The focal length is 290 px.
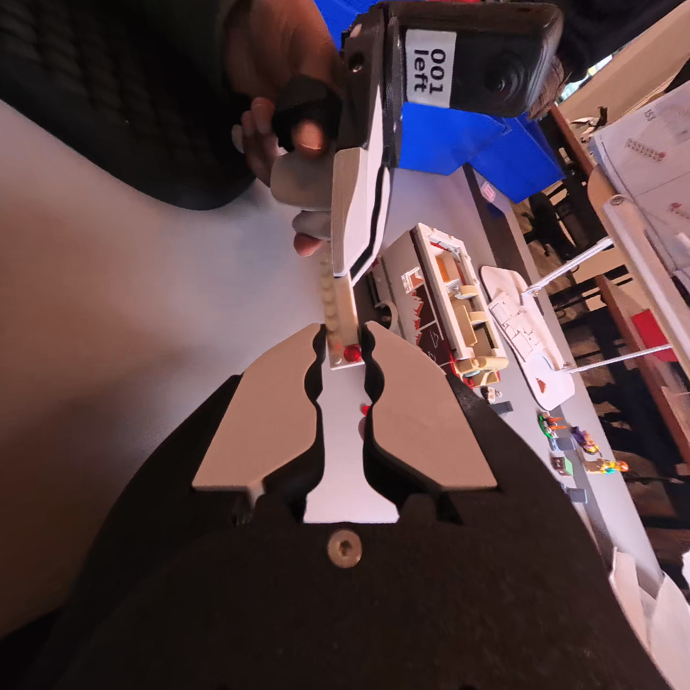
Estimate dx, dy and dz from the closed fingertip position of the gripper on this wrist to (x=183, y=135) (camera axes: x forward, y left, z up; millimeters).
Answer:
(41, 103, 126)

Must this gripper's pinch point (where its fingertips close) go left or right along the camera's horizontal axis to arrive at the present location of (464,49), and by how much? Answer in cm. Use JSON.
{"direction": "right", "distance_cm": 6.6}

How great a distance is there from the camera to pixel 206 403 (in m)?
0.08

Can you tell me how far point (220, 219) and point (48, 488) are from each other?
0.17 m

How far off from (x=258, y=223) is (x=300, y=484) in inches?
7.99

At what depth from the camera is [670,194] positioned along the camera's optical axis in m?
0.31

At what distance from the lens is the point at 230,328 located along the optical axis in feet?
0.58

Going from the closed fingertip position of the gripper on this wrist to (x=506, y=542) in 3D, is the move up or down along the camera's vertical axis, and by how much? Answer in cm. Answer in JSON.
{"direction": "down", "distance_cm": 4.5}

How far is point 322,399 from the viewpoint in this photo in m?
0.20

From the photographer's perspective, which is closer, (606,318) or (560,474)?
(560,474)

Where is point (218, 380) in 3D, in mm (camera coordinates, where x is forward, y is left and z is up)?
(162, 71, -20)

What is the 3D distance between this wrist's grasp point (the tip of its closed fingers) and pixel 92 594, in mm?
116

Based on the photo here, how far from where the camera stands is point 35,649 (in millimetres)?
89

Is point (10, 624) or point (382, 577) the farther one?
point (10, 624)

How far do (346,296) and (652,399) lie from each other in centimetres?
180.1

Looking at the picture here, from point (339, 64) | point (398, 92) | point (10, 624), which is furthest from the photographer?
point (398, 92)

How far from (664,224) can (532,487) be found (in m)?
0.42

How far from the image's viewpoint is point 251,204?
0.729 feet

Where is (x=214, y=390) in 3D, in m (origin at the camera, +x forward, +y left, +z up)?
(0.159, 0.072, -0.025)

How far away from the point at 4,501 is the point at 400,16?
29.4 centimetres

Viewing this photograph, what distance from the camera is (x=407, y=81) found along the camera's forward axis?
7.42 inches

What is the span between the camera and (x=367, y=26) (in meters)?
0.14

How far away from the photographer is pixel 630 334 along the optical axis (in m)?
1.26

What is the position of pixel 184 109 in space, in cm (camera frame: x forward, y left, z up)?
(19.4, 10.7, 15.8)

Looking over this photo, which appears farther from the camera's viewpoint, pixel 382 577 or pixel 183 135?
pixel 183 135

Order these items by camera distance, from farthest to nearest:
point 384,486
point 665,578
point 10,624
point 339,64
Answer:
point 665,578
point 339,64
point 10,624
point 384,486

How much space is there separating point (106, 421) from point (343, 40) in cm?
22.7
